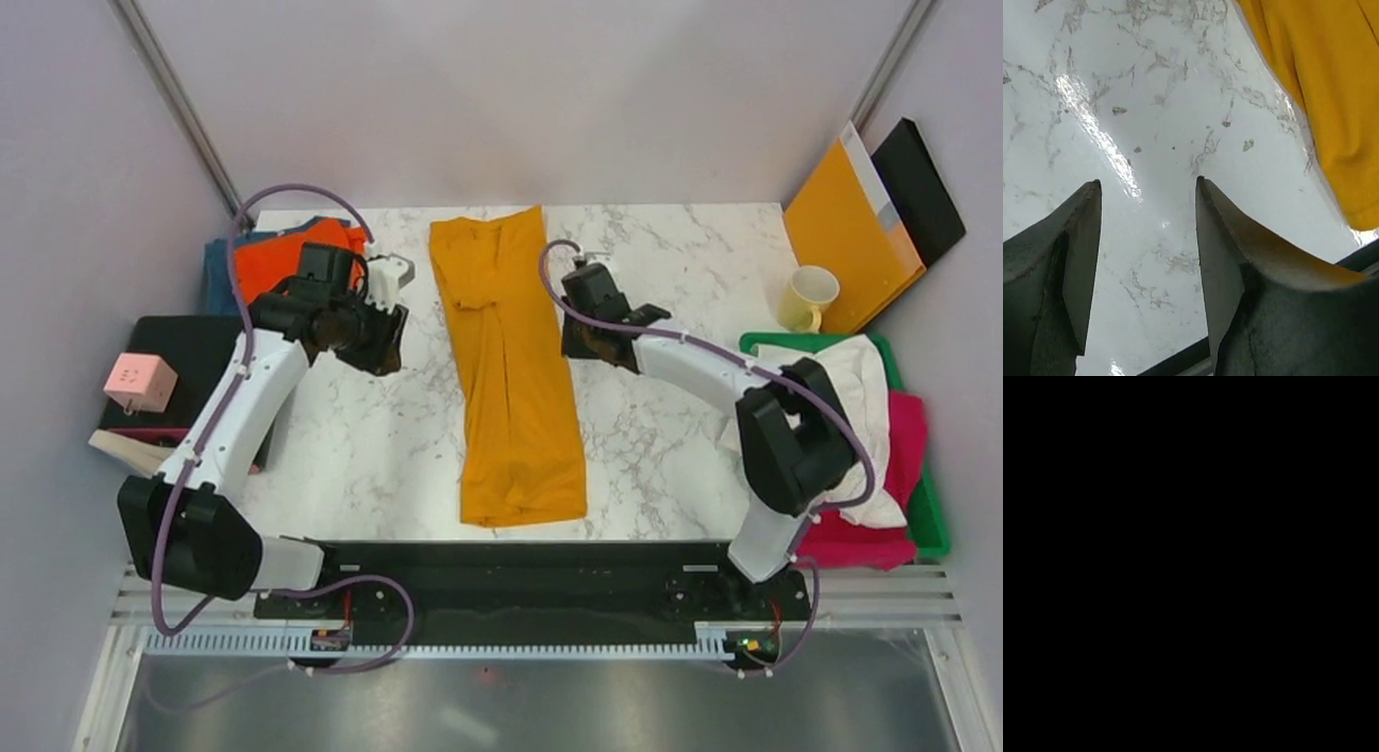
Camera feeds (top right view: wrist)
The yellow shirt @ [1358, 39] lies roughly 0.234 m from the fingertips.
